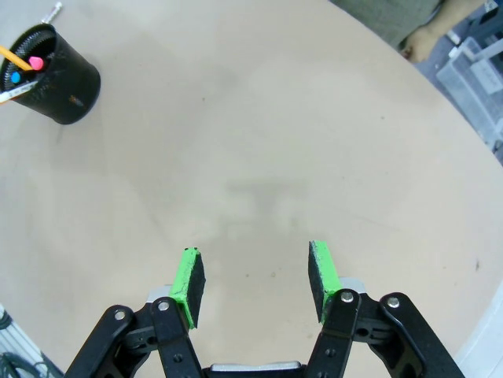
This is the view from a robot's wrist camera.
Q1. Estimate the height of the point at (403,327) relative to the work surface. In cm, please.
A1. about 19.7 centimetres

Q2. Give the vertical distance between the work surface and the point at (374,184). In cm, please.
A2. about 0.0 centimetres

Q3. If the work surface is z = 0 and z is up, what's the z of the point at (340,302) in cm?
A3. about 18.2 centimetres

